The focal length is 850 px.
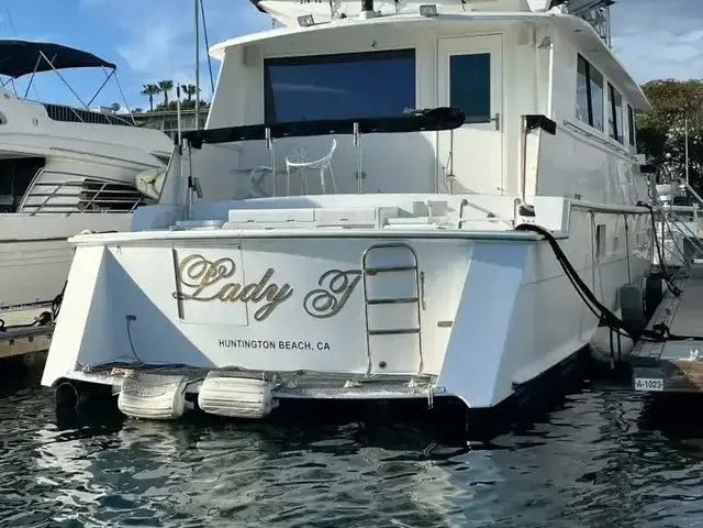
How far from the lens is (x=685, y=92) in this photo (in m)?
50.4

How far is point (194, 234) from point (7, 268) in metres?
4.89

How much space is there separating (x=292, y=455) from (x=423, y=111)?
10.6 feet

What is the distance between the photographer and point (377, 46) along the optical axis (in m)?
8.18

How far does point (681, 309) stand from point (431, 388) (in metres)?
5.60

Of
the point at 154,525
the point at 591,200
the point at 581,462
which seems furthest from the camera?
the point at 591,200

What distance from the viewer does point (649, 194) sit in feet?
46.1

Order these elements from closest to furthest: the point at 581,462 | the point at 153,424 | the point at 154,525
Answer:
the point at 154,525 < the point at 581,462 < the point at 153,424

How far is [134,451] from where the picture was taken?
577 cm

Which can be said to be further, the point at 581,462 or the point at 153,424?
the point at 153,424

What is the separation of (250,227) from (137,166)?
878 cm

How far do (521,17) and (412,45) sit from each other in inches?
46.7

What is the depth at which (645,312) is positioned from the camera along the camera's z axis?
10.9 meters

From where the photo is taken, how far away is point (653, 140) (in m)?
48.9

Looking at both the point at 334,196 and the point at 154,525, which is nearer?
the point at 154,525

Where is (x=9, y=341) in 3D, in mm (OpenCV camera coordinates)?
(-3684, 834, 9180)

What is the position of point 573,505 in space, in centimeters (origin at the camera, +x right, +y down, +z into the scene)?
(121, 132, 466)

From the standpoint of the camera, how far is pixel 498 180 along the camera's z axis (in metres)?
7.84

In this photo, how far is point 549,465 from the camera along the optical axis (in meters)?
5.32

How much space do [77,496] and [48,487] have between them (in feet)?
0.94

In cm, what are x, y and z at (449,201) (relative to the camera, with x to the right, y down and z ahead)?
(81, -51, 707)

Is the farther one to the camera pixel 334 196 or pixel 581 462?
pixel 334 196

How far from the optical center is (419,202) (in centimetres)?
699
